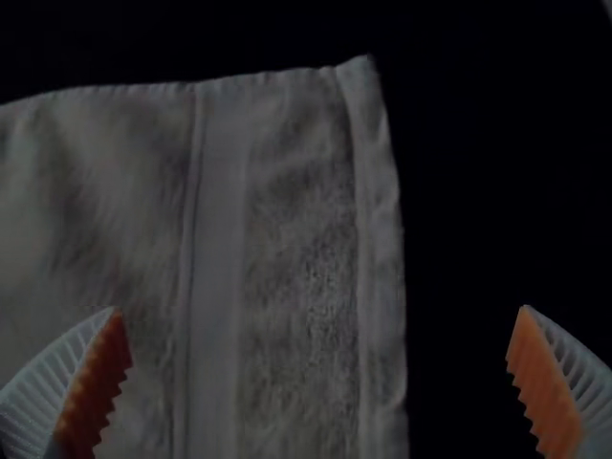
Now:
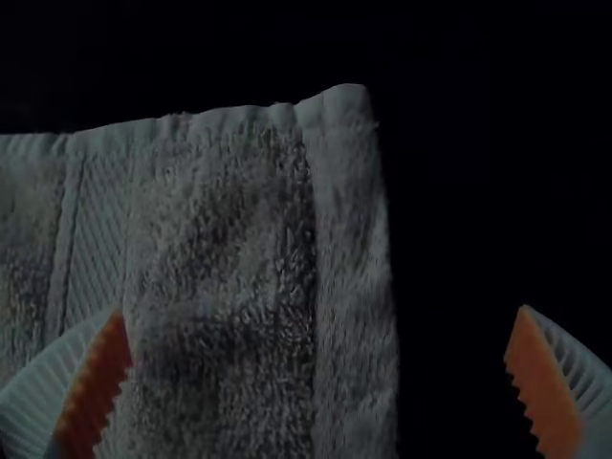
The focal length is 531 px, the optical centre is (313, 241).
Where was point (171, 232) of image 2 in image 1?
[271, 129]
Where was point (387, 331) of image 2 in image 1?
[390, 170]
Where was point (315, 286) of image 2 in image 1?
[352, 150]
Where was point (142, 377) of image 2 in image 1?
[255, 202]
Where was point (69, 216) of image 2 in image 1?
[202, 125]
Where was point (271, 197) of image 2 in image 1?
[326, 110]
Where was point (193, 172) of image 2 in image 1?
[281, 100]
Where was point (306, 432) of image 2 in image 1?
[351, 221]
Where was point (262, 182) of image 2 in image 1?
[320, 104]
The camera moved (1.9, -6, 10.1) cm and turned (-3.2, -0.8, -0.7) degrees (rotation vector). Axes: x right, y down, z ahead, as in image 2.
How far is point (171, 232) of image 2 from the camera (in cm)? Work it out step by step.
In image 1: (271, 129)
Lens distortion: small
Corrected for the turn = (271, 129) rotated by (3.2, 0.8, 0.7) degrees = (280, 97)
Shift in y = 97 - 232 = -135 px
Pixels from centre = 97 - 241 = -144 px
Depth = (focal length * move down - pixels from centre * move ahead) / shift = (531 * (-6) - (-144) * 10.1) / (-135) = (-3186 - (-1454.4)) / (-135) = -1731.6 / (-135) = 12.8 cm
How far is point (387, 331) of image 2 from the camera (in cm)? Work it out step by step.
In image 1: (390, 170)
Lens distortion: small
Corrected for the turn = (390, 170) rotated by (3.2, 0.8, 0.7) degrees = (399, 140)
Shift in y = 140 - 331 = -191 px
Pixels from centre = 140 - 241 = -101 px
Depth = (focal length * move down - pixels from centre * move ahead) / shift = (531 * (-6) - (-101) * 10.1) / (-191) = (-3186 - (-1020.1)) / (-191) = -2165.9 / (-191) = 11.3 cm
